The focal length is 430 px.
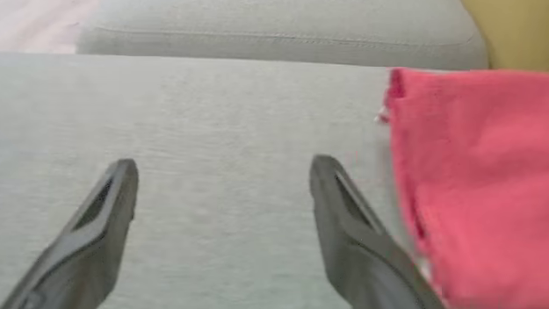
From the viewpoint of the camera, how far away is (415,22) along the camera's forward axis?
0.552 m

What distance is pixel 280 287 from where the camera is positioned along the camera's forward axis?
0.201m

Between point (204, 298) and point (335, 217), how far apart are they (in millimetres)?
121

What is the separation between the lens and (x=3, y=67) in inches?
14.14

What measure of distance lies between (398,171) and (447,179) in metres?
0.024

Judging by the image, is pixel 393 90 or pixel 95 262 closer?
pixel 95 262

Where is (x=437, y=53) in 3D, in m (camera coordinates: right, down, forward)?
(0.192, -0.121, 0.538)

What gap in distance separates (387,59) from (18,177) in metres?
0.428

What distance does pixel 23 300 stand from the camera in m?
0.064

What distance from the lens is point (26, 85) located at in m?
0.330

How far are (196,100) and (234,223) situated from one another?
0.423 feet

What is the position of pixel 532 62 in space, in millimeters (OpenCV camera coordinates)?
(293, -105, 526)

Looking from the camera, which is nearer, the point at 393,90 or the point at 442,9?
the point at 393,90

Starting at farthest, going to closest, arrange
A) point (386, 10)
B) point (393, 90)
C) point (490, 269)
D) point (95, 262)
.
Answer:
point (386, 10), point (393, 90), point (490, 269), point (95, 262)

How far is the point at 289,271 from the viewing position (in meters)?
0.208

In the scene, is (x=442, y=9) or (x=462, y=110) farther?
(x=442, y=9)

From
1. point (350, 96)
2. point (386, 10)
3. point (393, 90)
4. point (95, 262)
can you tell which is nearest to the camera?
point (95, 262)

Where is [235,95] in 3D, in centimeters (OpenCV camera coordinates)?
(-3.0, -4.6, 33.5)

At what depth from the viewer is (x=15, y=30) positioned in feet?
4.362

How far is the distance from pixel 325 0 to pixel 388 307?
21.60 inches

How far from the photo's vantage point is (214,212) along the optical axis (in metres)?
0.231

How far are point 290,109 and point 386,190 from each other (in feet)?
0.323

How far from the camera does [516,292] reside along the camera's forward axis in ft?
0.546
